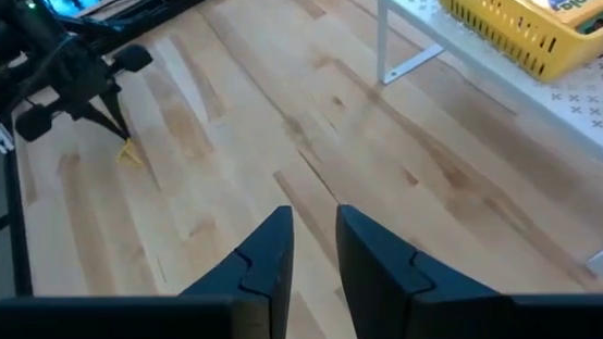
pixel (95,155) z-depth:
50.4 cm.
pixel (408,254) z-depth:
7.4 cm.
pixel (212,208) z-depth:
42.8 cm.
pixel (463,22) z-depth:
31.5 cm.
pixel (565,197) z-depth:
36.5 cm.
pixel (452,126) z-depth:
42.7 cm.
